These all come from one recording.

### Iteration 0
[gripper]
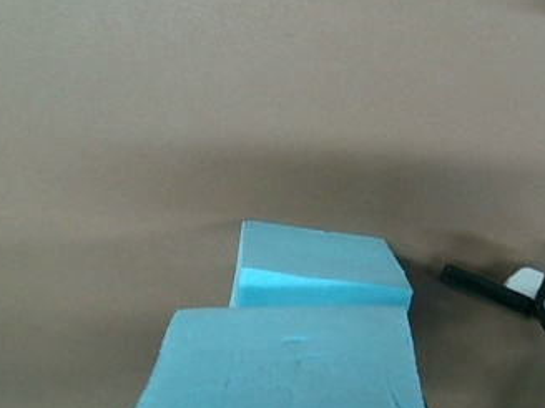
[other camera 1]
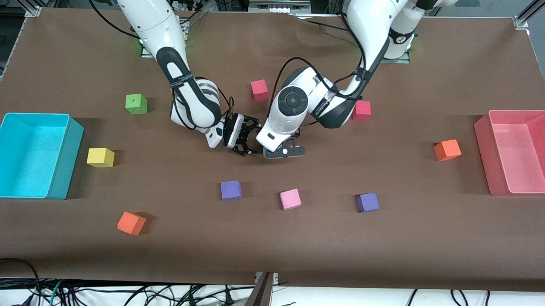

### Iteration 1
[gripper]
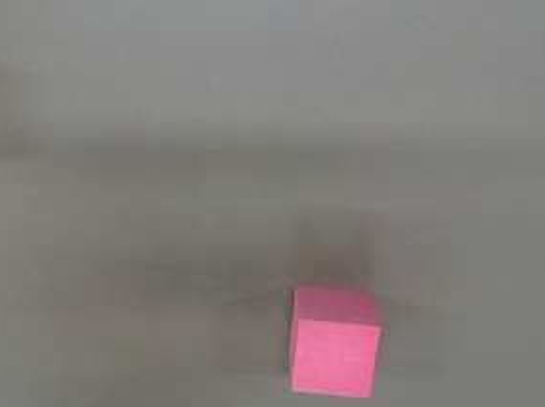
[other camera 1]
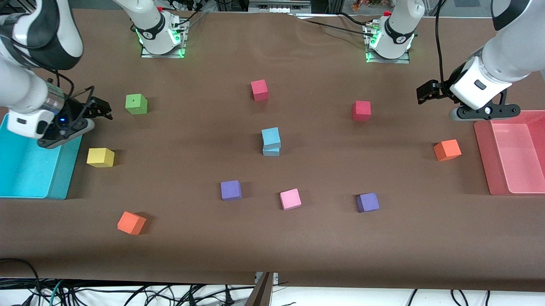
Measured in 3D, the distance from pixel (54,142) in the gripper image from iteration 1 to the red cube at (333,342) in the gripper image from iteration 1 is 25 centimetres.
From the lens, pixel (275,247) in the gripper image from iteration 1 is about 58 centimetres away.
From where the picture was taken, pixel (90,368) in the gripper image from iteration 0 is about 29 centimetres away.
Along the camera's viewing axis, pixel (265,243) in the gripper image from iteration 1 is 57 centimetres out.
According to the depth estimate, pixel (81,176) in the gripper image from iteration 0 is 27 centimetres from the camera.
